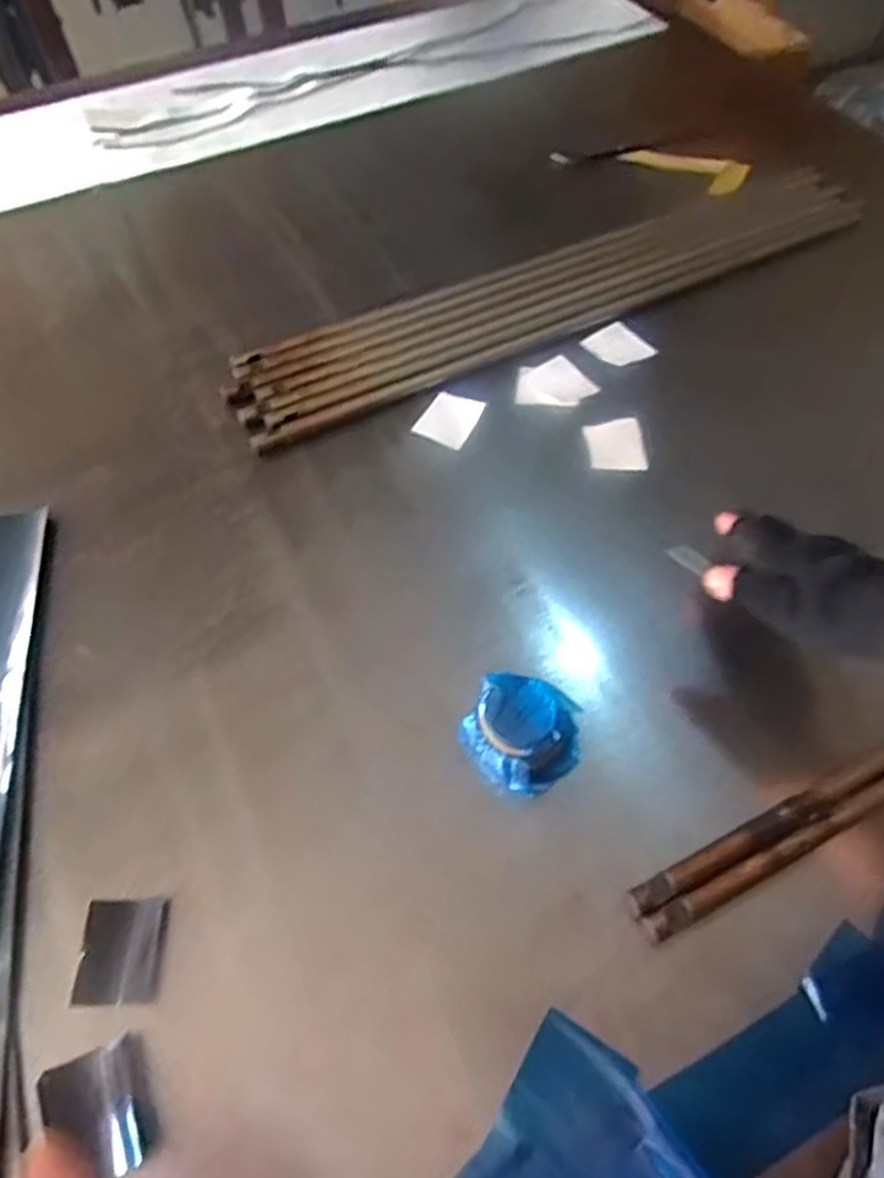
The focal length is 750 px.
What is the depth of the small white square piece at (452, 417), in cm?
65.9
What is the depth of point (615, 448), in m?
0.635
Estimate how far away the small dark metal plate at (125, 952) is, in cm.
45.5
